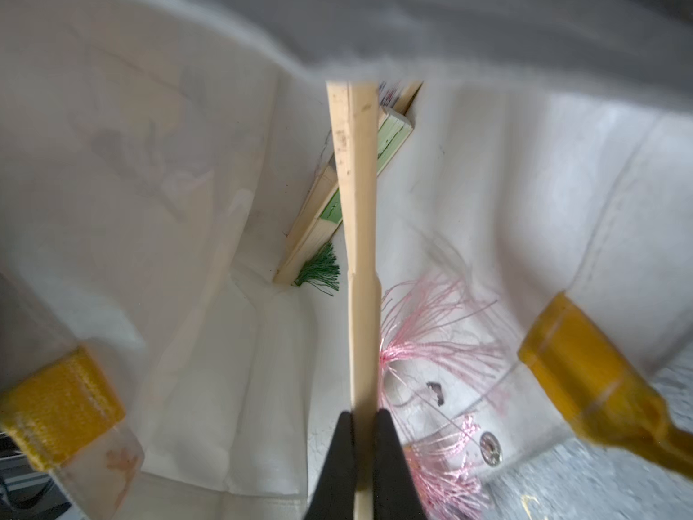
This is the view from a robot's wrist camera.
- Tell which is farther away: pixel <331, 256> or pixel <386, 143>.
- Pixel <331, 256> is the farther one.
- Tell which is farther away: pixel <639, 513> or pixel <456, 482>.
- Pixel <456, 482> is the farther one.
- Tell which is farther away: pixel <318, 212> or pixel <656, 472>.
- Pixel <318, 212> is the farther one.
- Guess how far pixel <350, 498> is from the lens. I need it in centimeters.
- Around 6.3 cm.
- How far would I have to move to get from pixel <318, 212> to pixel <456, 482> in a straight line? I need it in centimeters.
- My estimate is 22.3 cm.
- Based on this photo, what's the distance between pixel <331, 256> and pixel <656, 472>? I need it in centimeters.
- I'd say 26.3 cm.
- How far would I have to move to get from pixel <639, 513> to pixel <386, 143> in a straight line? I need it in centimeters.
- Just about 23.8 cm.
